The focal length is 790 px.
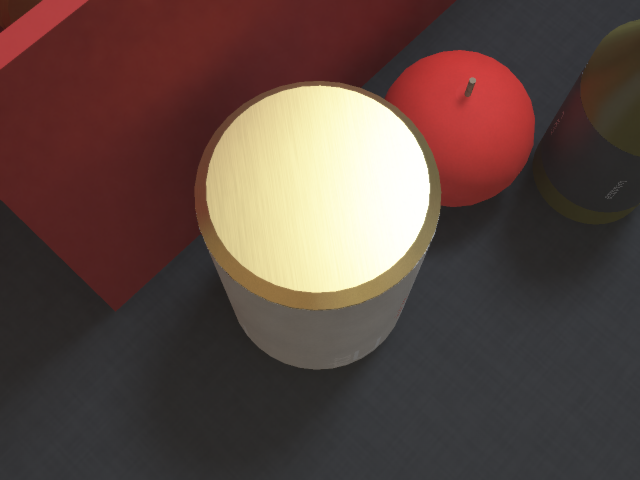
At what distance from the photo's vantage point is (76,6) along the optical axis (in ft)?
0.60

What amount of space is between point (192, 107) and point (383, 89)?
0.439 feet

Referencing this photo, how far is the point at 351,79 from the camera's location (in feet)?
1.15

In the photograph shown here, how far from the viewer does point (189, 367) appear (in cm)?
32.6

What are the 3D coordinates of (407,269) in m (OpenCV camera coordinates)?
(0.025, 0.009, 0.228)

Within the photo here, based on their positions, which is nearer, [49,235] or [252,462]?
[49,235]

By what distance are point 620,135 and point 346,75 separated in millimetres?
120

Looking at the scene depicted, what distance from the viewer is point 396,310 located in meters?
0.28

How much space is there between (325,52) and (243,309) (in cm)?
10.9

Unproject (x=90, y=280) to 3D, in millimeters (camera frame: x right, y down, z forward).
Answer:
(-85, 15, 292)

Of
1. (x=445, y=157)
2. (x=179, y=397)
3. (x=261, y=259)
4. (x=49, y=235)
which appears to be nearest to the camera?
(x=261, y=259)

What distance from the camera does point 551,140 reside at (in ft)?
1.07

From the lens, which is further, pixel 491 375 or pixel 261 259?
pixel 491 375

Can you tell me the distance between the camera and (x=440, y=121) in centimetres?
29.9

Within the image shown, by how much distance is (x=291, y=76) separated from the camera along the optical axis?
0.30 metres

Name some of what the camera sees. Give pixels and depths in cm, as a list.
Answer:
- can (317, 218): 23.0 cm

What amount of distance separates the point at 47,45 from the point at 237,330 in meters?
0.17

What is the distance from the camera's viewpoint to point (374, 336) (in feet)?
0.95
